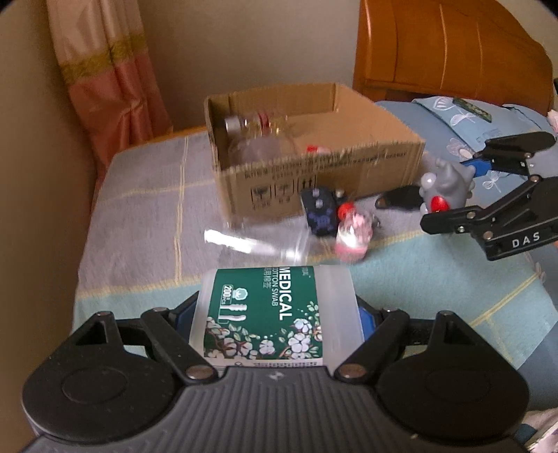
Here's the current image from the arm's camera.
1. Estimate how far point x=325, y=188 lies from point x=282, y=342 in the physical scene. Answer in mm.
179 mm.
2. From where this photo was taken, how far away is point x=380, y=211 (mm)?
296 mm.
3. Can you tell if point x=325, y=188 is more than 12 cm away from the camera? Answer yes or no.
Yes.
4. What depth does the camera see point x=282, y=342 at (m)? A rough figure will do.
0.10 m.
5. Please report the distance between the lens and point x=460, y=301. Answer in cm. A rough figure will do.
21 cm.
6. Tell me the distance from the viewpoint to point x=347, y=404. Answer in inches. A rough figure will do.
2 in.
